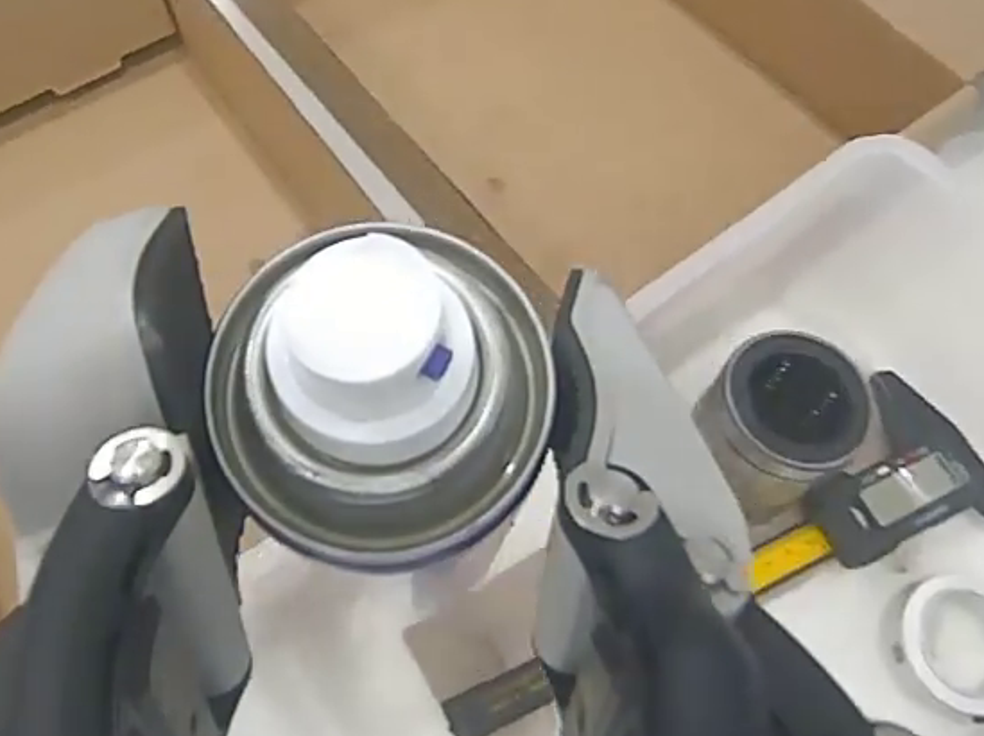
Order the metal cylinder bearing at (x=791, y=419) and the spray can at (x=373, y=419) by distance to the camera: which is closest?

It looks like the spray can is nearer.

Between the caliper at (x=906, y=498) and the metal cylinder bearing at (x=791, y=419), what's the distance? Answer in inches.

Around 2.8 in.

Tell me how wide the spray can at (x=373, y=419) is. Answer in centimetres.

roughly 4.6 cm

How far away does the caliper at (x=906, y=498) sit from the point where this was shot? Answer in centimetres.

About 32.4 cm.

